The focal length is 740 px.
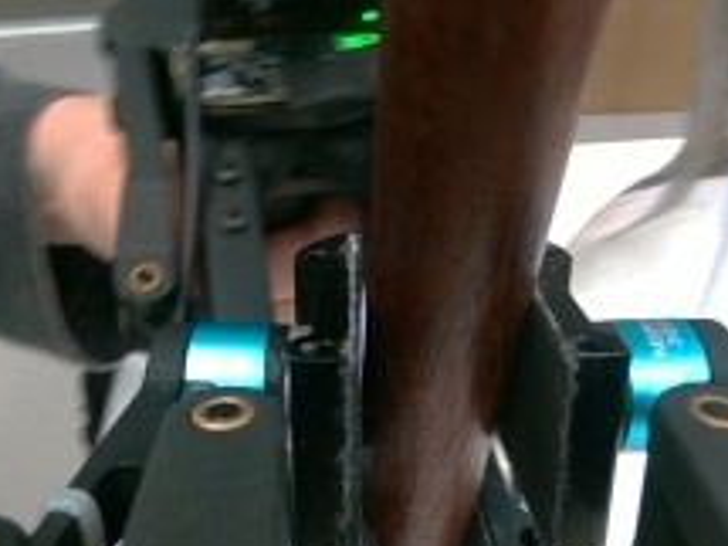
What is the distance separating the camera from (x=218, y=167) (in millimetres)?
152

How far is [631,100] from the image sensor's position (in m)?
2.013

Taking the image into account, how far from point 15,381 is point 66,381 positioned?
0.302ft

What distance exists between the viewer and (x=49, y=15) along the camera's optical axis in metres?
2.533

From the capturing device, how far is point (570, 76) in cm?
6.9

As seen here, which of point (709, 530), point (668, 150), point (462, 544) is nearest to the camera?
point (709, 530)

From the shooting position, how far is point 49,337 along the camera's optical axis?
0.904 feet

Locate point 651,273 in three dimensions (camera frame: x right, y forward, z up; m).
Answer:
(0.166, 0.428, 0.000)

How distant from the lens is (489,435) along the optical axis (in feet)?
0.319

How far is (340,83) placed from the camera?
15.4cm

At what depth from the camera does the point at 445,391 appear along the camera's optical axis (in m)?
0.088

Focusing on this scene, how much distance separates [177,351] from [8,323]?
0.762ft

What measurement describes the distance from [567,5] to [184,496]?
0.052m

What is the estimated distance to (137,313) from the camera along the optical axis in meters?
0.146

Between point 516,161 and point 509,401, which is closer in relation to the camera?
point 516,161

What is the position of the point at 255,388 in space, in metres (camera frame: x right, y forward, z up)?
(-0.010, 0.070, -0.011)

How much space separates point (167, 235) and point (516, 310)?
0.278 feet

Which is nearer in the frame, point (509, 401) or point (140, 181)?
point (509, 401)

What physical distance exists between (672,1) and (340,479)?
80.40 inches

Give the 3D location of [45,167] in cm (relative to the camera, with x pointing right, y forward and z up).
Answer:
(-10.9, 24.9, 3.6)

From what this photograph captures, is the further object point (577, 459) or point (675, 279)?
point (675, 279)

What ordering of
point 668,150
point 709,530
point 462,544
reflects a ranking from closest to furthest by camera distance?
1. point 709,530
2. point 462,544
3. point 668,150

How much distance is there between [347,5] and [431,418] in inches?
3.62
